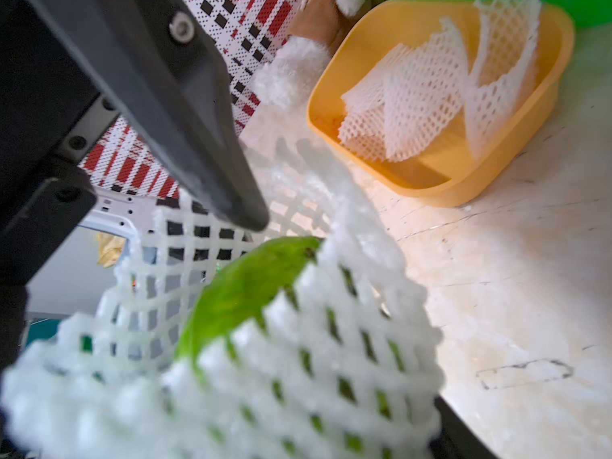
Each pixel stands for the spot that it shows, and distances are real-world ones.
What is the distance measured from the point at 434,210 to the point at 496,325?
10.7 centimetres

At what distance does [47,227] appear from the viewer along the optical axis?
97 mm

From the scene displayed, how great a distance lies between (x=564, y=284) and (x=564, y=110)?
5.33 inches

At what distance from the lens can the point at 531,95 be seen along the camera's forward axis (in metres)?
0.197

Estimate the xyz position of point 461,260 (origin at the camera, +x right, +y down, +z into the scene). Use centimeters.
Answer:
(13.9, 2.5, 25.8)

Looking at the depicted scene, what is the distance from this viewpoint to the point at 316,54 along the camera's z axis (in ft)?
1.269

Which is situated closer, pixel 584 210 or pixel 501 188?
pixel 584 210

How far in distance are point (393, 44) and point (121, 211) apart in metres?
0.422

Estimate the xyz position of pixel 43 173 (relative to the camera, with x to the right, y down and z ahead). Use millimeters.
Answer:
(-93, -18, 88)

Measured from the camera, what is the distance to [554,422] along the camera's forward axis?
0.648 ft

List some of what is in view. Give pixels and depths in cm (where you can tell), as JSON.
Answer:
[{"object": "yellow tray", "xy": [516, 150], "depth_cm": 24.0}, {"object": "foam net", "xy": [316, 380]}]

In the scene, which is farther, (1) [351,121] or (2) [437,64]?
(1) [351,121]

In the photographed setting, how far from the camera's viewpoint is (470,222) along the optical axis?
0.857 feet

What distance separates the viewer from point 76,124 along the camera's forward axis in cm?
8.9

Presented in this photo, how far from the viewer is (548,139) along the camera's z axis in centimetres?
24.1

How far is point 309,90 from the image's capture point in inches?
15.42

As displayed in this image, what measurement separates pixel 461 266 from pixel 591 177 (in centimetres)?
10.6

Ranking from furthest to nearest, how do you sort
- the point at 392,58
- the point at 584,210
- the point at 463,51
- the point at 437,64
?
the point at 392,58
the point at 437,64
the point at 463,51
the point at 584,210
